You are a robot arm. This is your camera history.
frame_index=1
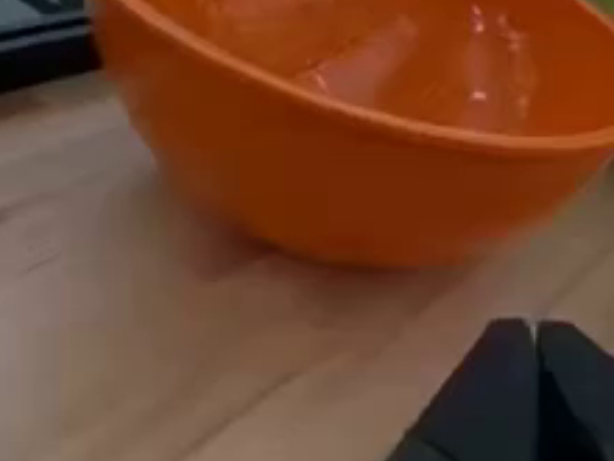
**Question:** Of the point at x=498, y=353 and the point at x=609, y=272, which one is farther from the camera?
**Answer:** the point at x=609, y=272

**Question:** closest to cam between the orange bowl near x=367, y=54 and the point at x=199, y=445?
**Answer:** the point at x=199, y=445

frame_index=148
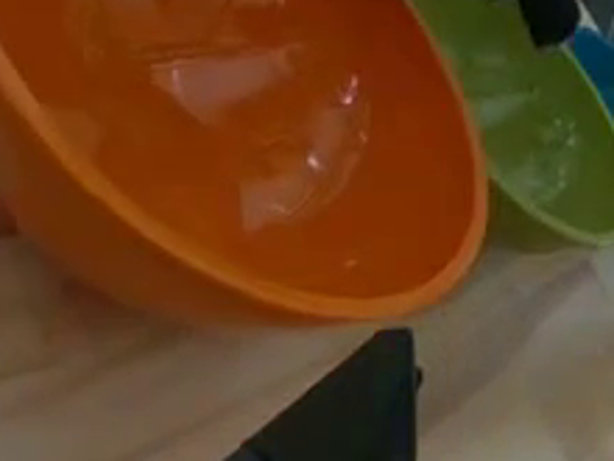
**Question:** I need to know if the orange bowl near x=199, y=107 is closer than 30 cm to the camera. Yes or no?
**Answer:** no

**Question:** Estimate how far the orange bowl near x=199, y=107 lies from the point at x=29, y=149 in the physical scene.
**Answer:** 14.7 cm

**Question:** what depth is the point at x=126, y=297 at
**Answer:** 29.6 cm

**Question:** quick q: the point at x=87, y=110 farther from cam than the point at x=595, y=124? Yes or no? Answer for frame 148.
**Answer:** no

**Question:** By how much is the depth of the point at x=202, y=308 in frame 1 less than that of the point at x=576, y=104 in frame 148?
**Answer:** 24.6 cm

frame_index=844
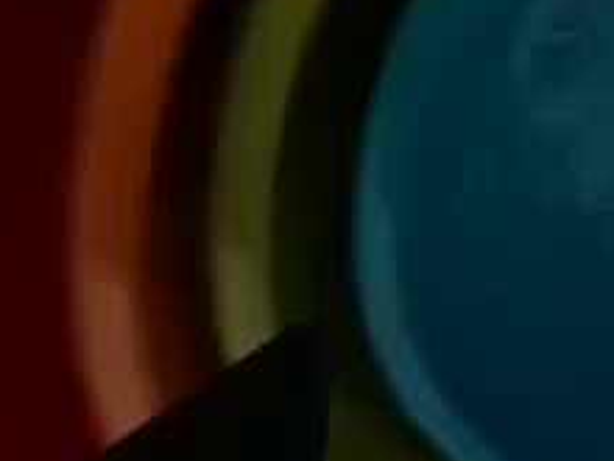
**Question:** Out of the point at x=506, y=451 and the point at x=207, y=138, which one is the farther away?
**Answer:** the point at x=506, y=451

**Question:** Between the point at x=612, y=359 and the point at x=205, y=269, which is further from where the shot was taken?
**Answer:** the point at x=612, y=359

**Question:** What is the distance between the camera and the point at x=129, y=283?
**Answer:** 12.0 cm

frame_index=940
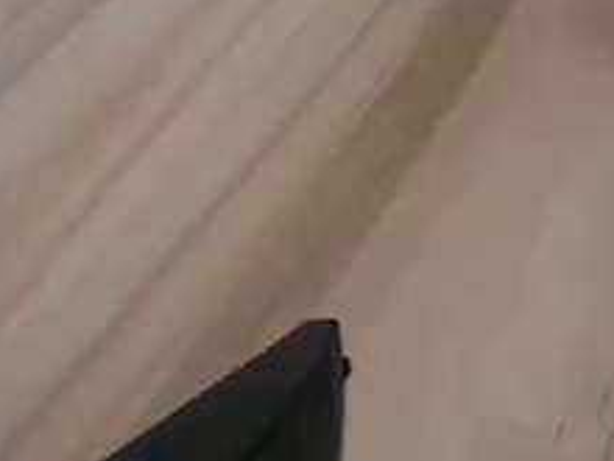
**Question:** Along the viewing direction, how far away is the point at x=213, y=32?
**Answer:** 38.1 cm

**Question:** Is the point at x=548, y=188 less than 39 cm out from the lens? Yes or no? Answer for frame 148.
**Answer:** no

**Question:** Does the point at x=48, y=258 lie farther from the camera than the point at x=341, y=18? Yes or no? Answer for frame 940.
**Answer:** no

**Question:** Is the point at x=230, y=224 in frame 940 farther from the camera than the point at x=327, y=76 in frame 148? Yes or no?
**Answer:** no

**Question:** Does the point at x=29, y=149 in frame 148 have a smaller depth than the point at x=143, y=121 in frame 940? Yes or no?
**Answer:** yes

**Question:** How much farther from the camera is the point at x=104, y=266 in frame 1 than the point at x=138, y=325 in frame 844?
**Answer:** 19.7 cm

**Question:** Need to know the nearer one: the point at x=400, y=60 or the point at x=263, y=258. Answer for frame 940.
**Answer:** the point at x=263, y=258

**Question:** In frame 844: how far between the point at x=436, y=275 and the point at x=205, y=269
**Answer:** 4.9 cm

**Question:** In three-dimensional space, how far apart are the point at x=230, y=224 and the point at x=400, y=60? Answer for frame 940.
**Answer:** 10.7 cm

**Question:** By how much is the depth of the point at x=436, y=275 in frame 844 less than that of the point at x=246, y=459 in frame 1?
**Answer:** 10.2 cm

